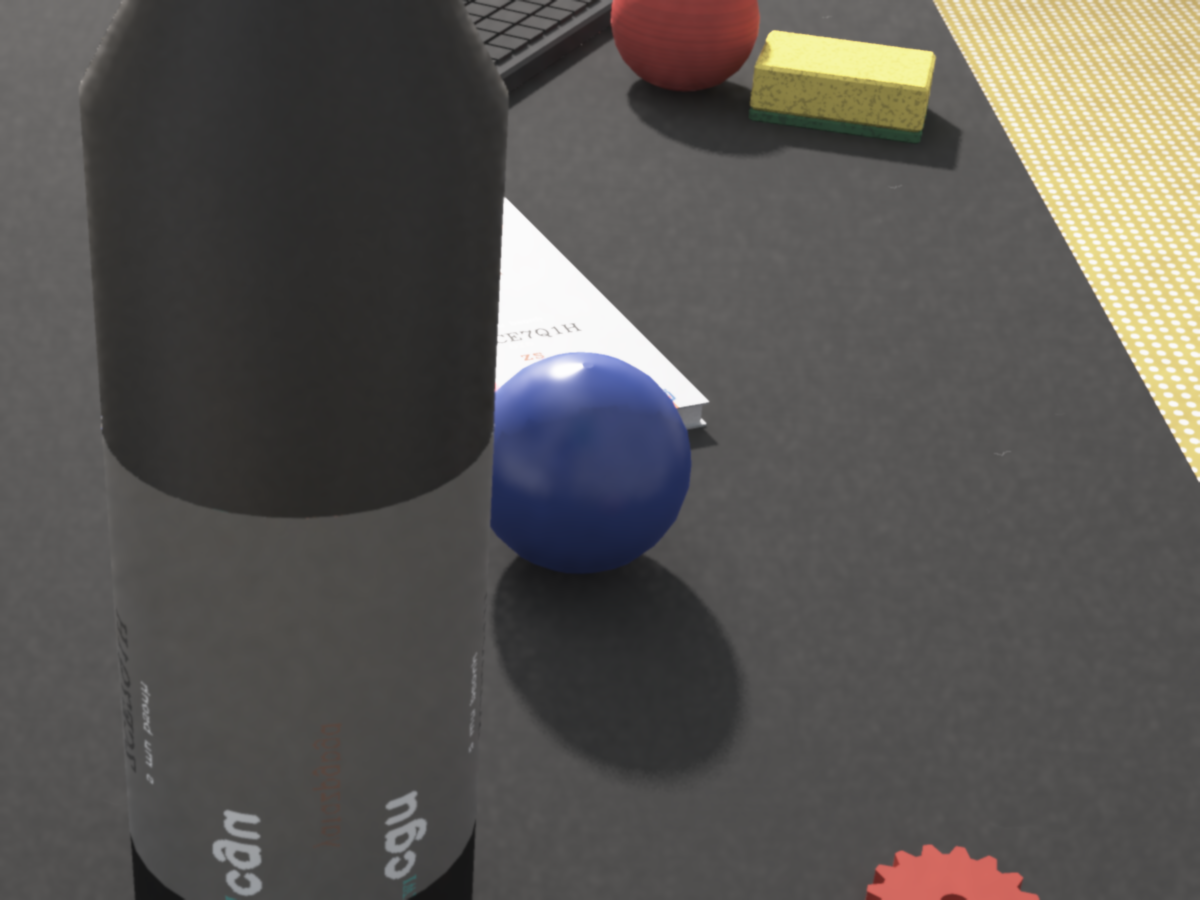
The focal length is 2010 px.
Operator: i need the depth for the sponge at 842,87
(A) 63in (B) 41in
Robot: B
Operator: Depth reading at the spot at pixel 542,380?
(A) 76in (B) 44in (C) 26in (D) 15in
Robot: C
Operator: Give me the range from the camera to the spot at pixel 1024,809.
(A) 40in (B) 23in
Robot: B
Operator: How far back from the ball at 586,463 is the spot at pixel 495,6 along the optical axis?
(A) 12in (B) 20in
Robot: B
